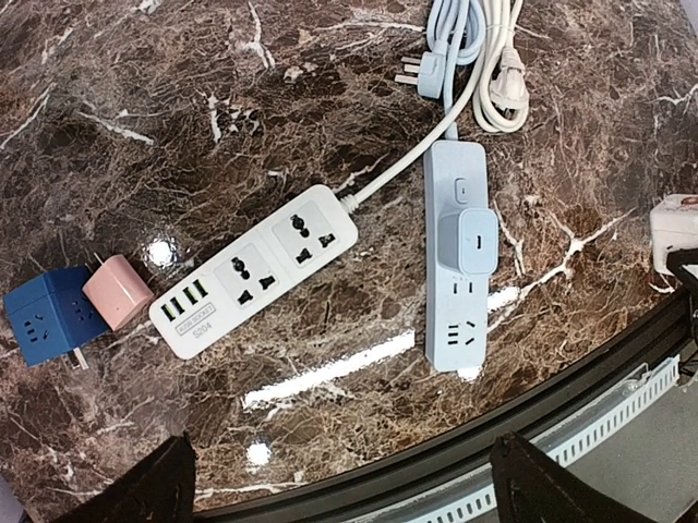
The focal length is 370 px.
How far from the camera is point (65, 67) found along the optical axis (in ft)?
0.806

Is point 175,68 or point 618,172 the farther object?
point 618,172

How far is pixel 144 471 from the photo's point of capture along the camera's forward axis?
2.70 inches

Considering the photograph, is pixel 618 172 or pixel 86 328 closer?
pixel 86 328

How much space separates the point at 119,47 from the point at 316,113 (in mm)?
191

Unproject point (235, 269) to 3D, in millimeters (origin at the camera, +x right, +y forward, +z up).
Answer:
(-71, 247, -5)

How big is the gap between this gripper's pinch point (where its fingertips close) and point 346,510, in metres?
0.278

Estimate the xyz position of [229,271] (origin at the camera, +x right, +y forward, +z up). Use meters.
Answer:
(-0.075, 0.246, -0.006)

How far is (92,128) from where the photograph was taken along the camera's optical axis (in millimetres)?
255

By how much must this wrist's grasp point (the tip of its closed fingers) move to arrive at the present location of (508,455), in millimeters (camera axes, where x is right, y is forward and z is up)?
(42, -9, 3)

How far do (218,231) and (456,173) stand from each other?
7.15 inches

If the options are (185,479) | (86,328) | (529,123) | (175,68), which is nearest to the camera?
(185,479)

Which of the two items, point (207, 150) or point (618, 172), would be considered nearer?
point (207, 150)

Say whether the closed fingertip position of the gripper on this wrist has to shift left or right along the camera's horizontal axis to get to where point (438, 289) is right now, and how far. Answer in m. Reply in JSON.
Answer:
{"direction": "right", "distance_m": 0.069}

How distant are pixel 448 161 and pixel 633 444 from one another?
0.426 meters

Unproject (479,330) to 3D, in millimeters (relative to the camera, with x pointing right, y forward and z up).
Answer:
(107, 270, -52)

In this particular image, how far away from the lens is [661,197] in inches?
12.21

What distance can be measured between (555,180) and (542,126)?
0.050 metres

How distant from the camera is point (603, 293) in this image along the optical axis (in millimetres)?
309

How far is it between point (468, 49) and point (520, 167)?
0.359 ft

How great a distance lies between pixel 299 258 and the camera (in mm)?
250

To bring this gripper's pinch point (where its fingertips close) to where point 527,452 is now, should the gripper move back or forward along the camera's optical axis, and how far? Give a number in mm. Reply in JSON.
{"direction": "back", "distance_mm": 17}

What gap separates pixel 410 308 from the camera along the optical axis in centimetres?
29.1

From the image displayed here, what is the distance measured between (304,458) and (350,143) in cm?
26.4

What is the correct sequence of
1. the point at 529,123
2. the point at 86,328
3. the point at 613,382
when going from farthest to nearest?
the point at 613,382
the point at 529,123
the point at 86,328

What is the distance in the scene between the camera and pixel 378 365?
293mm

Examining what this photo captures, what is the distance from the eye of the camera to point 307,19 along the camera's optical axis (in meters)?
0.264
